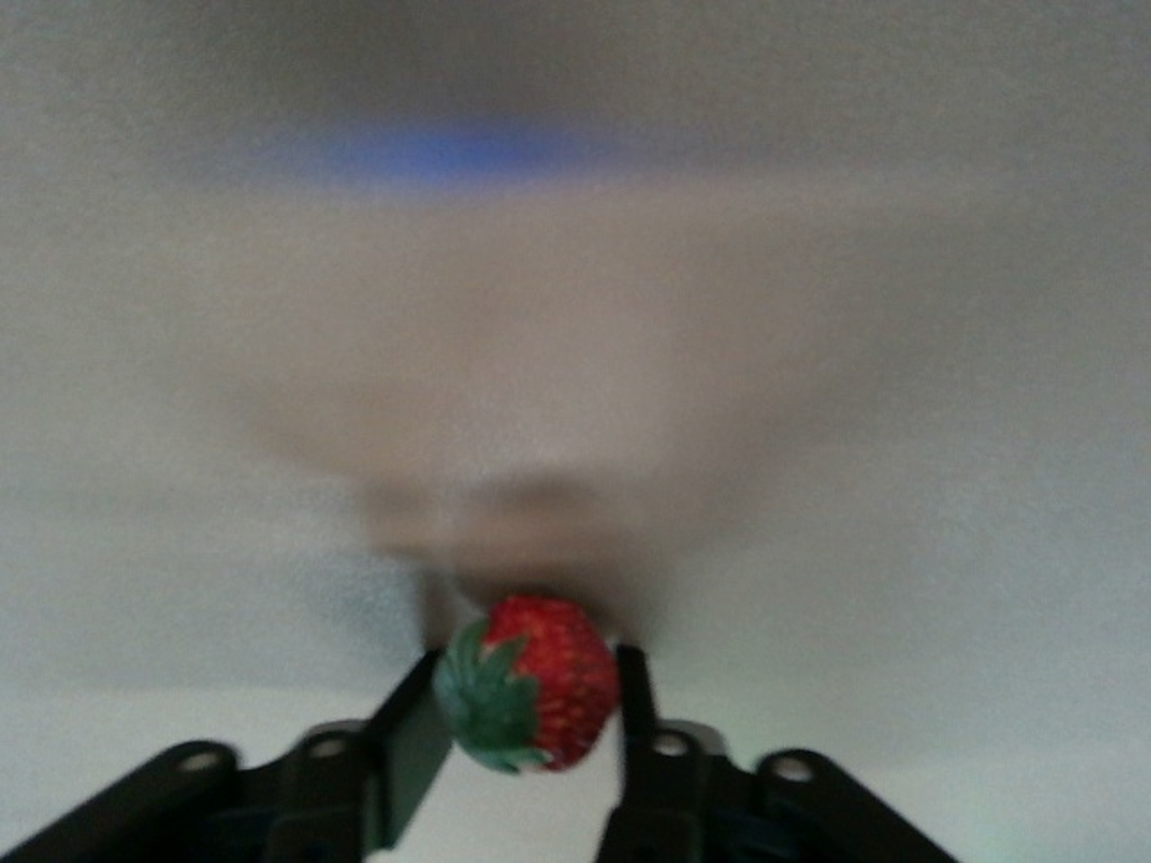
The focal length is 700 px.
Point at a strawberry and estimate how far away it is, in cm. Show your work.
Pixel: (526, 682)
Edges: (460, 741), (599, 637)
Span in pixels = √((599 - 460)² + (741 - 637)²) = 174 px
Physical span ≈ 3.1 cm
Depth = focal length × physical span / span in pixels = 700 × 3.1 / 174 = 12.5 cm
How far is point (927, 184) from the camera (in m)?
0.087
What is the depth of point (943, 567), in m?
0.140
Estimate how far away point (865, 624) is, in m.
0.152
